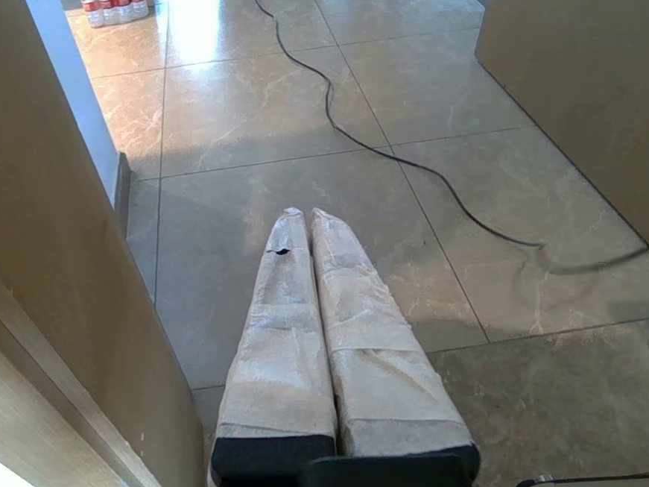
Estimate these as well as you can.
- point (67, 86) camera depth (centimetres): 86
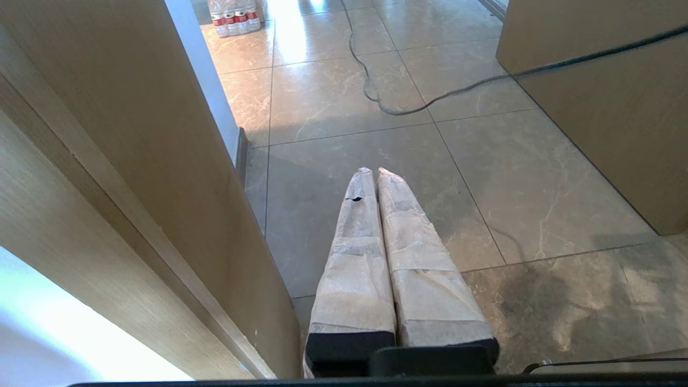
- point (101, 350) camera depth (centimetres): 36
